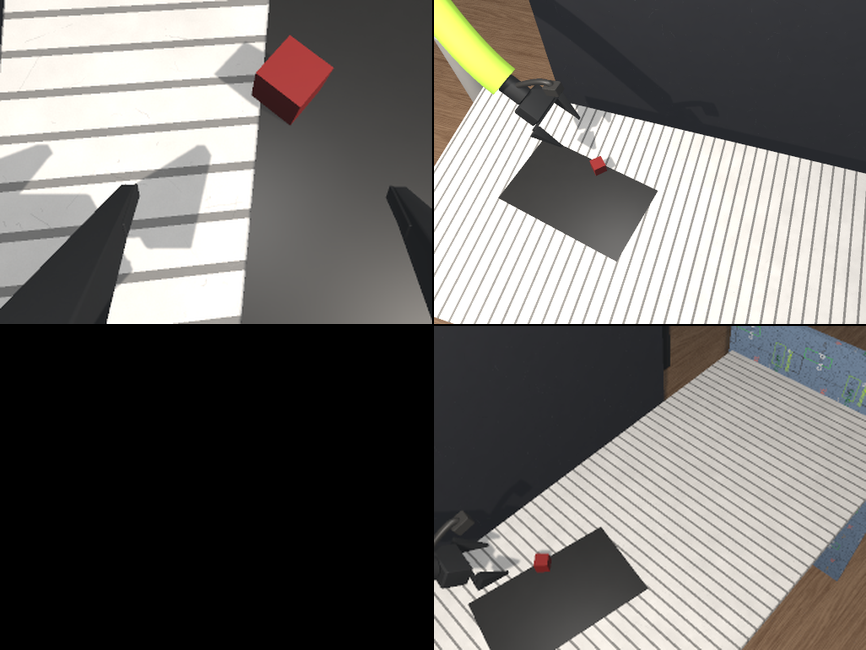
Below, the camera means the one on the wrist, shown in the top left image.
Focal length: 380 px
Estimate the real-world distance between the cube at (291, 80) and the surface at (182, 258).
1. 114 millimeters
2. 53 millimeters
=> 1
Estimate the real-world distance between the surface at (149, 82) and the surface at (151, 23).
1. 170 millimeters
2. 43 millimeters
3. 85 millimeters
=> 2
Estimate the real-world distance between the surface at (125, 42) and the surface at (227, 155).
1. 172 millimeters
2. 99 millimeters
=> 2
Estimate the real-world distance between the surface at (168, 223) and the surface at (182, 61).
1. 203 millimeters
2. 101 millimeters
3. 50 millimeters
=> 2
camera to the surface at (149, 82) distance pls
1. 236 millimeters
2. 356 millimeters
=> 1
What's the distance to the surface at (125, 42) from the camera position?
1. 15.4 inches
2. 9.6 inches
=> 2
